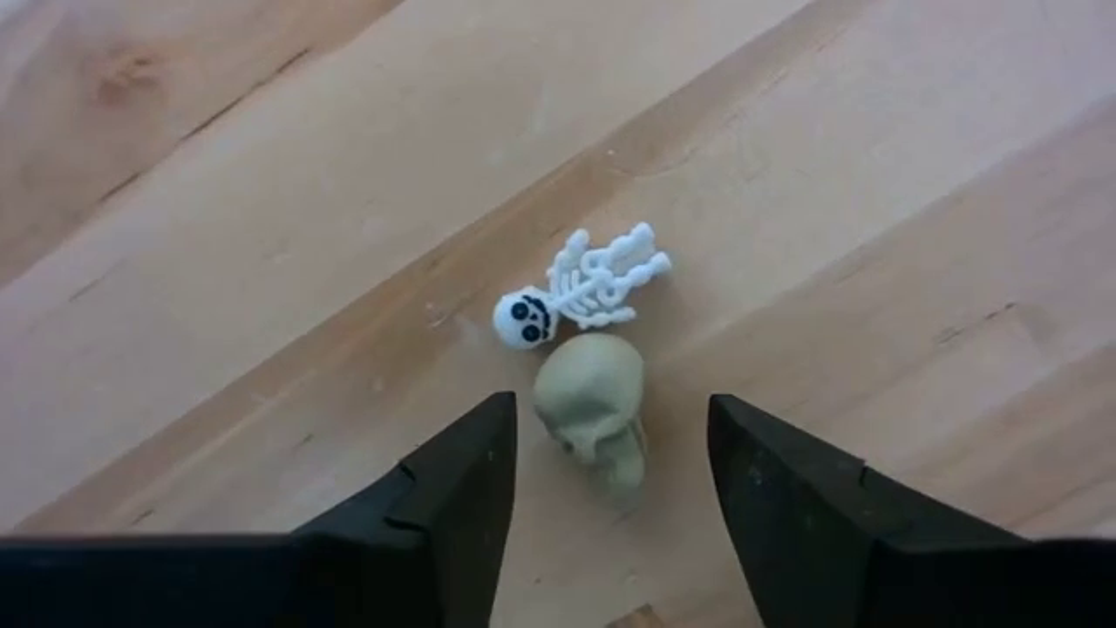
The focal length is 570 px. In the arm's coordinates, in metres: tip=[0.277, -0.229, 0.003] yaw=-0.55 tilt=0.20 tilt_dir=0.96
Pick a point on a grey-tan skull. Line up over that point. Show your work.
Grey-tan skull: pixel (593, 405)
Where the gripper would land: (615, 417)
Offset right in the image: about -0.005 m
Offset up in the image: about 0.005 m
Image right, in the arm's axes = (cos(yaw), sin(yaw)) = (cos(-0.55), sin(-0.55)) = (0.853, -0.523)
Image up, in the arm's axes = (-sin(yaw), cos(yaw)) = (0.523, 0.853)
Move = offset right * image right + offset up * image up = -0.005 * (0.853, -0.523) + 0.005 * (0.523, 0.853) = (-0.002, 0.007) m
Goal = tip + move = (0.277, -0.229) + (-0.002, 0.007) = (0.275, -0.222) m
Length of the move = sqrt((-0.002)^2 + 0.007^2) = 0.007 m
Lined up already (within 0.02 m)? 0.007 < 0.02, so yes
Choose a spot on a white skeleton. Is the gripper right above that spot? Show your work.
White skeleton: pixel (590, 285)
Where the gripper would land: (615, 417)
Offset right in the image: about -0.005 m
Offset up in the image: about 0.026 m
Image right, in the arm's axes = (cos(yaw), sin(yaw)) = (cos(-0.55), sin(-0.55)) = (0.853, -0.523)
Image up, in the arm's axes = (-sin(yaw), cos(yaw)) = (0.523, 0.853)
Move = offset right * image right + offset up * image up = -0.005 * (0.853, -0.523) + 0.026 * (0.523, 0.853) = (0.009, 0.025) m
Goal = tip + move = (0.277, -0.229) + (0.009, 0.025) = (0.286, -0.204) m
Length of the move = sqrt(0.009^2 + 0.025^2) = 0.027 m
Lined up (within 0.02 m)? 0.027 >= 0.02, so no
